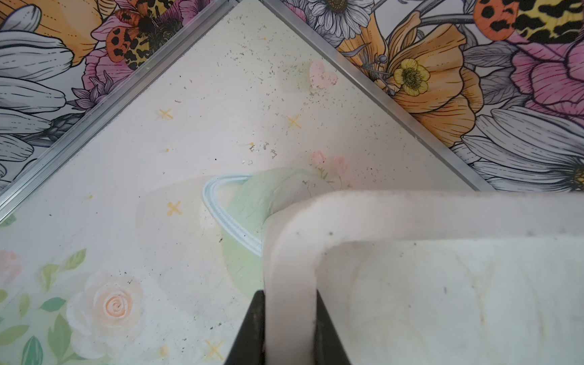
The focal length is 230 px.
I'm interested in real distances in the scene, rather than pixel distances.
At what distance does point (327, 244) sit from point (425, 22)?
331 millimetres

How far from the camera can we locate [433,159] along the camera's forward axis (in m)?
0.385

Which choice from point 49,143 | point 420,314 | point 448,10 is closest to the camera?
point 420,314

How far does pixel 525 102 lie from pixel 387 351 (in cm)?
33.2

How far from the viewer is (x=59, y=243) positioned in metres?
0.300

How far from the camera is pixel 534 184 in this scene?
1.140ft

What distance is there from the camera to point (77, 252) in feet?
0.986

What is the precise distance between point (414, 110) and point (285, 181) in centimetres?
25.2

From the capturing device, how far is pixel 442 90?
33.3cm

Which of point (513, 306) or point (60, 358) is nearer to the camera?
point (513, 306)

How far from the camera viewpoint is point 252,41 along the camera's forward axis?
38.1 centimetres

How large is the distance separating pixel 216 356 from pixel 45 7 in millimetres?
429

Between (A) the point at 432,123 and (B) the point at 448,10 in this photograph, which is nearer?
(B) the point at 448,10

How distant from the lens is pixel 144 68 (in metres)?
0.355

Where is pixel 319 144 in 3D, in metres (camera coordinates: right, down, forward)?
(0.043, -0.057, 0.363)

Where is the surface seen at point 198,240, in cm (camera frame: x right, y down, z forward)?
(-13.1, 7.6, 31.9)

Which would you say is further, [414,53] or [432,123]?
[432,123]

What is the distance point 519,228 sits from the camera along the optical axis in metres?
0.086

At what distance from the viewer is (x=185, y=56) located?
36.4cm

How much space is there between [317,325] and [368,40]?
38.9 centimetres

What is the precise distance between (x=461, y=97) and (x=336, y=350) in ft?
1.236

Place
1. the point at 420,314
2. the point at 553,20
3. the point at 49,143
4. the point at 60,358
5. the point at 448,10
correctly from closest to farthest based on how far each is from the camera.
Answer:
1. the point at 420,314
2. the point at 553,20
3. the point at 448,10
4. the point at 60,358
5. the point at 49,143

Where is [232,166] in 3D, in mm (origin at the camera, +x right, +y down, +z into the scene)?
(-90, -24, 341)
